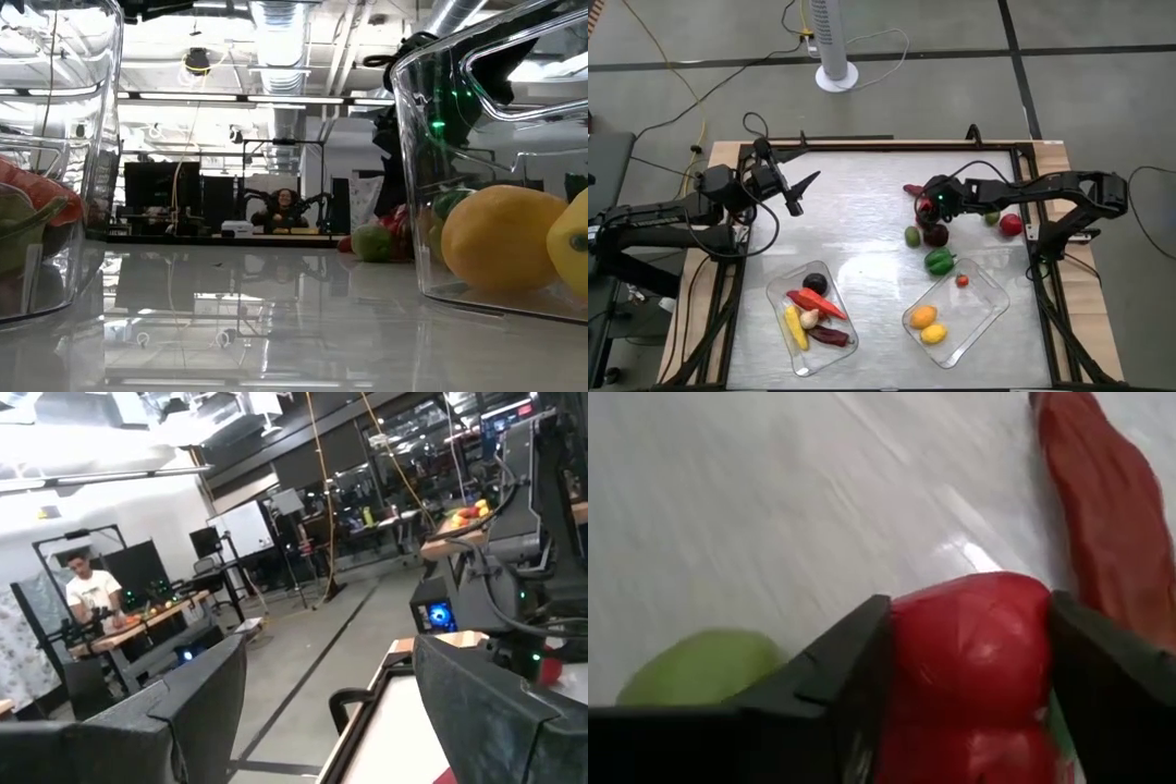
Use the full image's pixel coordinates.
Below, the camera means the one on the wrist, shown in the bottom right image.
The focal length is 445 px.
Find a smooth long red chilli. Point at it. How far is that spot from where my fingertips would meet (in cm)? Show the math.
Where the fingertips would meet: at (967, 616), depth: about 10.9 cm
Smooth long red chilli: at (1116, 524), depth: about 13.6 cm
Ahead = object depth - fingertip depth = 13.6 - 10.9 = 2.7 cm
Right of the fingertips: about 4.9 cm
Down from the fingertips: about -2.4 cm
Distance = sqrt(ahead^2 + right^2 + down^2) = sqrt(2.7^2 + 4.9^2 + (-2.4)^2) = 6.1 cm
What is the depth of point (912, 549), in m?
0.17
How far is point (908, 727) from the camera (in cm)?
9.3
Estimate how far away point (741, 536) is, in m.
0.17
